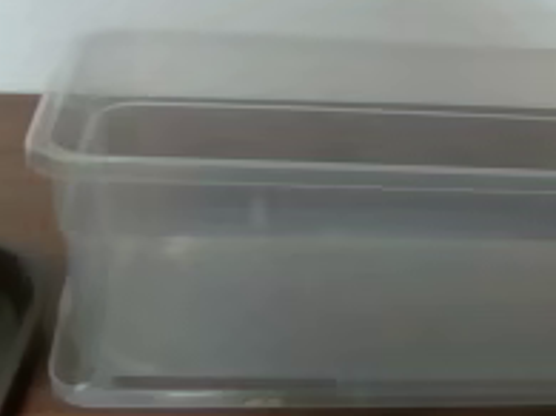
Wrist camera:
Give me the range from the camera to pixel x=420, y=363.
14.4 inches or so.

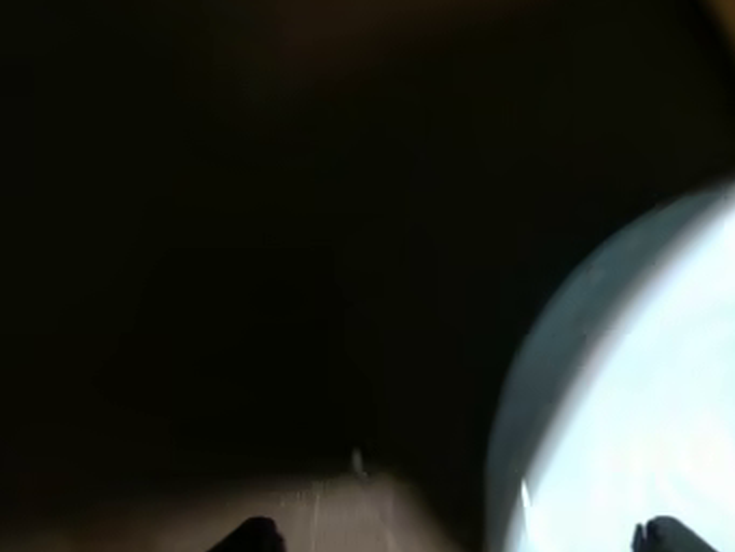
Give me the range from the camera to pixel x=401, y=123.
4.2 inches or so.

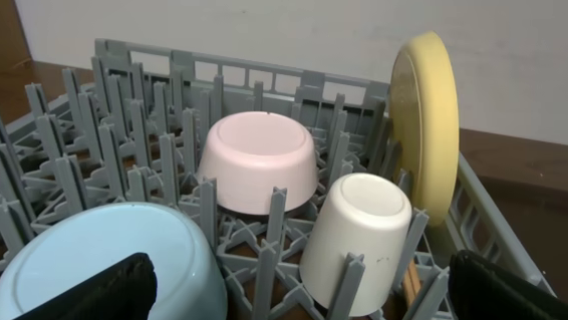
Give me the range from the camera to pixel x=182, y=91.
20.0 inches or so.

